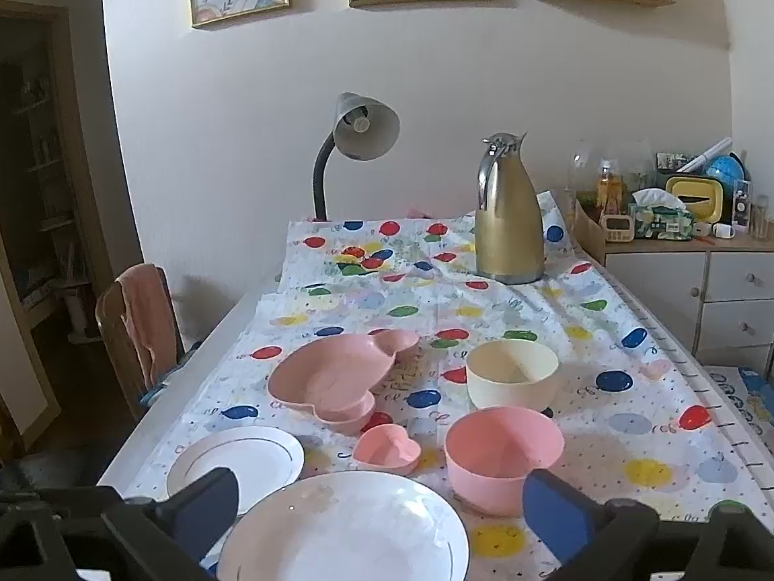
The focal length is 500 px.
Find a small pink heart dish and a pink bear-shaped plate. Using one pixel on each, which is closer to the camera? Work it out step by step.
Small pink heart dish: at (387, 448), depth: about 54.2 cm
Pink bear-shaped plate: at (337, 378), depth: about 69.9 cm
Depths: 54.2 < 69.9
Answer: small pink heart dish
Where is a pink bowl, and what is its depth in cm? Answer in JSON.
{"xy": [503, 455], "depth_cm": 50.6}
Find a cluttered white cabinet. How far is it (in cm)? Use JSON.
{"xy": [697, 277], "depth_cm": 105.0}
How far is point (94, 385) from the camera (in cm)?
240.7
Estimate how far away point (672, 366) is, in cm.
59.7
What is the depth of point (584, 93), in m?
1.176
